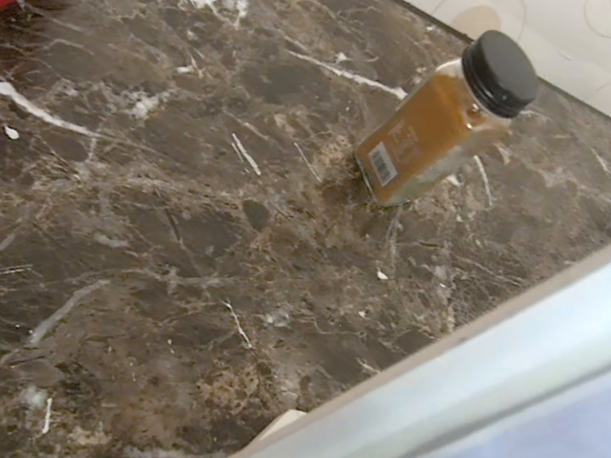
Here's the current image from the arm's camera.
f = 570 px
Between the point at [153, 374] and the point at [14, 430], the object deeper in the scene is the point at [153, 374].
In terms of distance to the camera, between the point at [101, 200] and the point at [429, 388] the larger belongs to the point at [101, 200].
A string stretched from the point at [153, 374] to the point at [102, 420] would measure 28mm.
